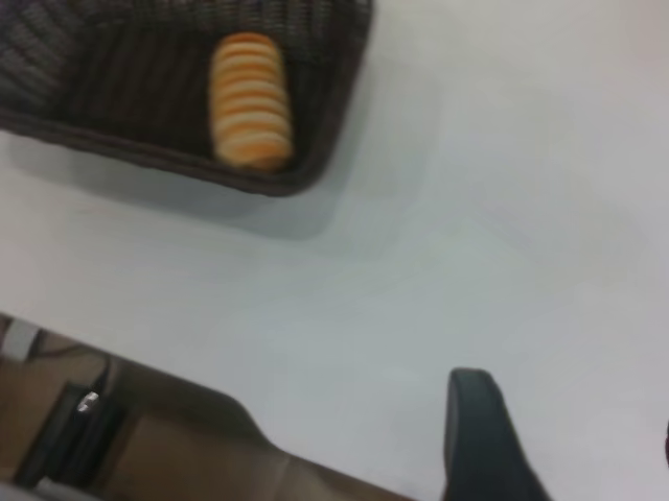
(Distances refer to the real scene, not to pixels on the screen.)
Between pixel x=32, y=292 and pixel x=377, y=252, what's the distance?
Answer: 289 mm
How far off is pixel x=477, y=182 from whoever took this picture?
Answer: 550 mm
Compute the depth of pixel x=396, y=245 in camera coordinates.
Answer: 534 mm
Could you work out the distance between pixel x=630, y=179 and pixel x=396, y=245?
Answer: 208 mm
